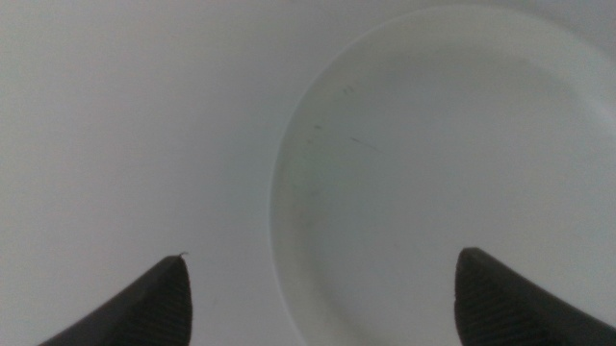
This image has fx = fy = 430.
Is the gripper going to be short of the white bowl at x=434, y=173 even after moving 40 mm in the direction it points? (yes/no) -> yes
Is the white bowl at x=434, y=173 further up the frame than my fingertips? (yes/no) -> yes
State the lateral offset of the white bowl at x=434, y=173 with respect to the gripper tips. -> 5.7 cm right
